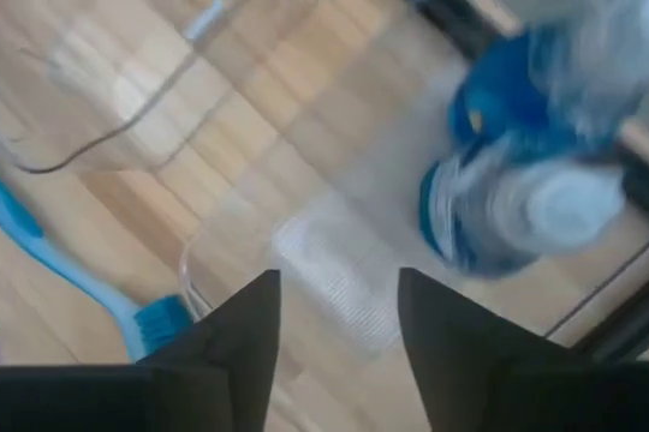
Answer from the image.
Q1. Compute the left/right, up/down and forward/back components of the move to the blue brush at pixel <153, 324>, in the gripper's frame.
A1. Left by 0.124 metres; down by 0.118 metres; forward by 0.146 metres

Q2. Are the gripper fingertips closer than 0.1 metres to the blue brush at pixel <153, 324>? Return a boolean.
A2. False

